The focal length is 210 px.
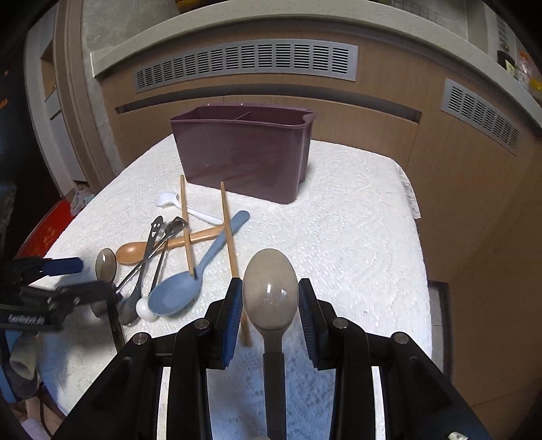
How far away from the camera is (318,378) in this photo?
12.6cm

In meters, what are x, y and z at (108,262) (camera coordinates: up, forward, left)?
(-0.038, 0.184, 0.186)

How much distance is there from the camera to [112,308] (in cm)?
15.4

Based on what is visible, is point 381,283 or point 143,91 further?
point 143,91

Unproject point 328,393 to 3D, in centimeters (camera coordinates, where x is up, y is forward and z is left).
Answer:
(-12.4, 11.7, -4.4)

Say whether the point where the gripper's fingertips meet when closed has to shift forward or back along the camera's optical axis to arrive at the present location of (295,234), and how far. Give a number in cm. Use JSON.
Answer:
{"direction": "forward", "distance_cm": 10.1}

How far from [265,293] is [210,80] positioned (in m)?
0.490

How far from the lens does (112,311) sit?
152 millimetres

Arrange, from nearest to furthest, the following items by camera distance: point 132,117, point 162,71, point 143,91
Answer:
point 162,71, point 143,91, point 132,117

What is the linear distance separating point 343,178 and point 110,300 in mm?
354

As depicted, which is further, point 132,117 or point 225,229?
point 132,117

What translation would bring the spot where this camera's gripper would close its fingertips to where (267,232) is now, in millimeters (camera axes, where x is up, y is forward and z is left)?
(33, 104, 4)

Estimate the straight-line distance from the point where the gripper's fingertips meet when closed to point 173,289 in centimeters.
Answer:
9.8

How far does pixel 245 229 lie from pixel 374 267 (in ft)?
0.488

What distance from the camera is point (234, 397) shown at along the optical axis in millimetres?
116

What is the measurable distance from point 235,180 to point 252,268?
6.93 inches

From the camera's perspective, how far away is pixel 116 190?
308 millimetres

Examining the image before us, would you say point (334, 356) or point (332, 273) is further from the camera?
point (332, 273)

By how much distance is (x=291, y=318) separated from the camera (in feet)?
0.346

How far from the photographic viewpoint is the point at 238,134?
0.709ft

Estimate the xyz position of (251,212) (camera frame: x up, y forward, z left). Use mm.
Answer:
(22, 257, 23)

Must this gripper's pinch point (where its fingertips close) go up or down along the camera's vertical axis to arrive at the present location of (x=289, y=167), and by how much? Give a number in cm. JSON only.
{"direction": "up", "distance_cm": 10.7}

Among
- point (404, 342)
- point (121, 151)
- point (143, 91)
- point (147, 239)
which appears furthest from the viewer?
point (121, 151)

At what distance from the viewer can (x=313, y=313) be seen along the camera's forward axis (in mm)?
87

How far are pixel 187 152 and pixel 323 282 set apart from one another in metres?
0.242

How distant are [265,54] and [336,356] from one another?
476 mm

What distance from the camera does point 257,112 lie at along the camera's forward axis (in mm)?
262
